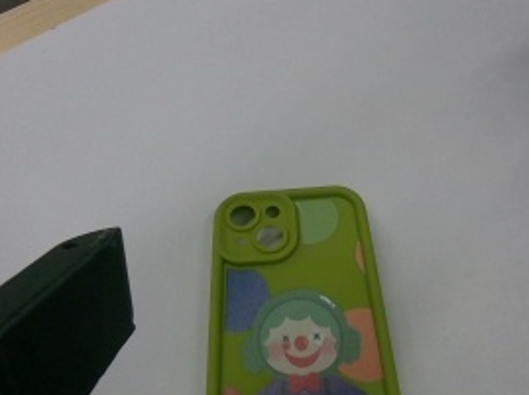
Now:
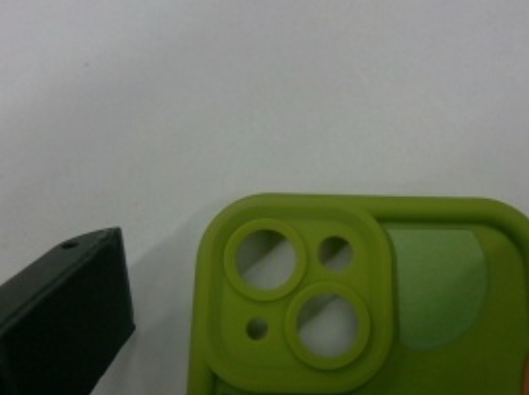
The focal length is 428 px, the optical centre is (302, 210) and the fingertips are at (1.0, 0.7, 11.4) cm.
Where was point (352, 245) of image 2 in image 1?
[279, 208]
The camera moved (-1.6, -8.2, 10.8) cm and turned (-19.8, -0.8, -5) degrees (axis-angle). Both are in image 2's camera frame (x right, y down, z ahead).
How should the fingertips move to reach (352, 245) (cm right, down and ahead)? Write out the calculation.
Match in image 1: (279, 208)
Lens distortion: small
With the camera's turn undone = (279, 208) rotated by (19.8, 0.8, 5) degrees = (291, 52)
Disparity in y = 52 - 245 = -193 px
Pixels from centre = 52 - 210 = -158 px
Depth = (focal length * move down - pixels from centre * move ahead) / disparity = (428 * (-8.2) - (-158) * 10.8) / (-193) = (-3509.6 - (-1706.4)) / (-193) = -1803.2 / (-193) = 9.3 cm
Right of the camera = (x - centre x) * depth / focal length = (352 - 302) * 9.3 / 428 = 1.1 cm
Down from the camera = (y - centre y) * depth / focal length = (245 - 210) * 9.3 / 428 = 0.8 cm
From the fingertips = (right, down, depth) - fingertips = (1.1, 0.8, 9.3) - (1.0, 0.7, 11.4) = (0.1, 0.1, -2.1) cm
If I closed now, would that point be between the fingertips? yes
